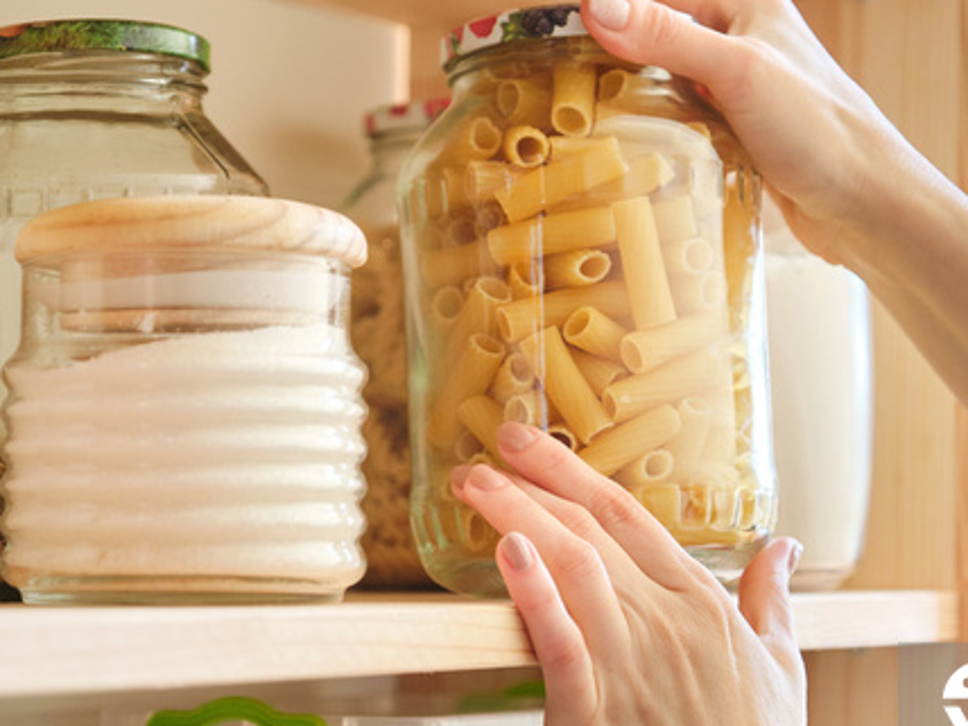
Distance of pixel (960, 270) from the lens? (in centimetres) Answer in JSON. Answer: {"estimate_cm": 107.0}
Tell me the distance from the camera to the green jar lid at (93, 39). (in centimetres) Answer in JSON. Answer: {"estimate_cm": 96.0}
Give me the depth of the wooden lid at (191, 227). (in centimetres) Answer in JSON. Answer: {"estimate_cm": 85.9}
